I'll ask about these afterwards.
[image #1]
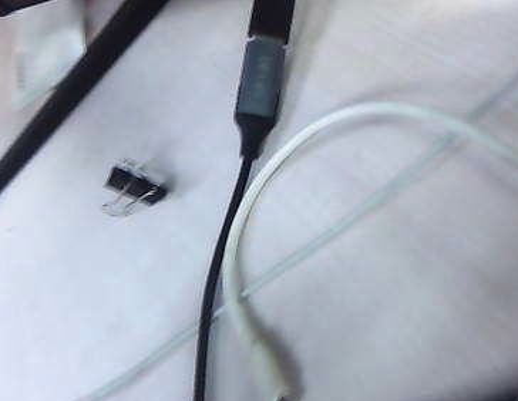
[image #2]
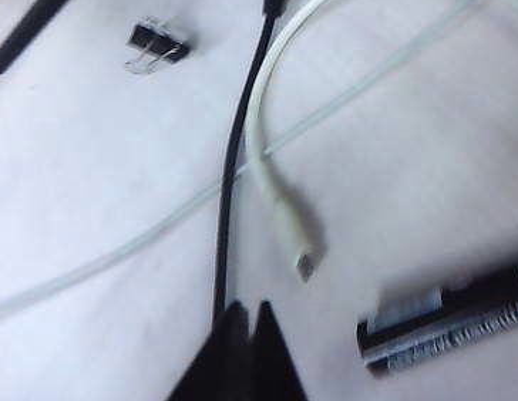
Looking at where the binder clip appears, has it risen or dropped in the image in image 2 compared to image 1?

risen

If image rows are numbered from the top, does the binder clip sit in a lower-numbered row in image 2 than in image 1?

yes

